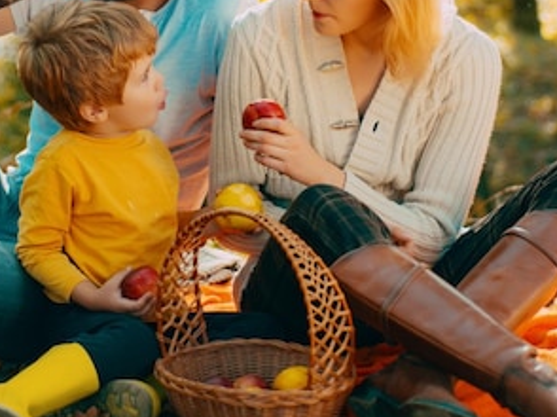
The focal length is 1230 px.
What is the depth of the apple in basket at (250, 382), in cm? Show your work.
Opposite edges: (232, 382), (269, 382)
Real span ≈ 10.1 cm
Span in the image = 269 − 232 = 37 px
Distance from the camera = focal length × real span / span in the image = 1230 × 10.1 / 37 = 335.8 cm
